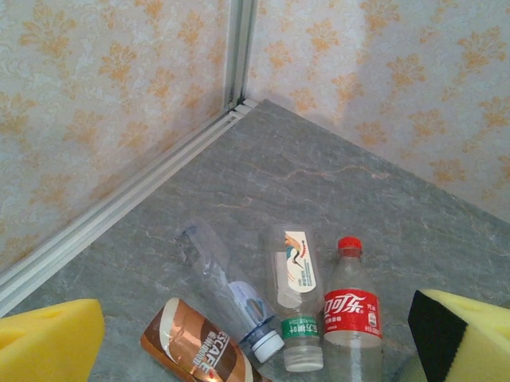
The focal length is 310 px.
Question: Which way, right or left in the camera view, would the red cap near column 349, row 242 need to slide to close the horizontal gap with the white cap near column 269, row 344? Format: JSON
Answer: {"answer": "left"}

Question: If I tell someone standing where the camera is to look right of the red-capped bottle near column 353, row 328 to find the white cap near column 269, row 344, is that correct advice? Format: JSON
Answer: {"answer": "no"}

